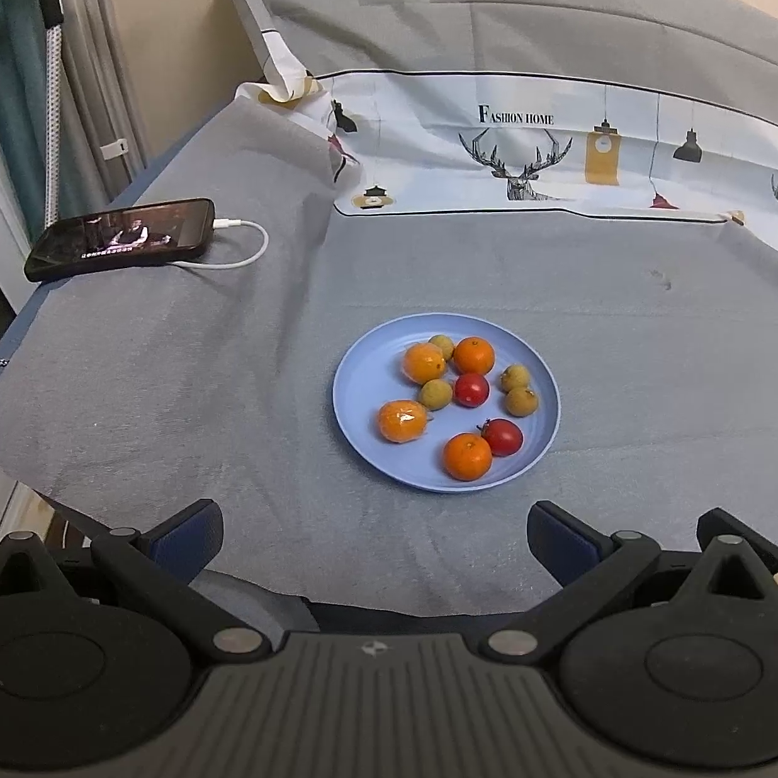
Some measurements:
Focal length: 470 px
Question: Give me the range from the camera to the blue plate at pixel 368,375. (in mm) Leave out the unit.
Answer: 429

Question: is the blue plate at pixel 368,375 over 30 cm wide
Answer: no

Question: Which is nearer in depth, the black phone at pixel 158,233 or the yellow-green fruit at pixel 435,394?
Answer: black phone

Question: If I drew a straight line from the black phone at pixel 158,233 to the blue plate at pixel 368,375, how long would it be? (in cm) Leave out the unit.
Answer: 22.3

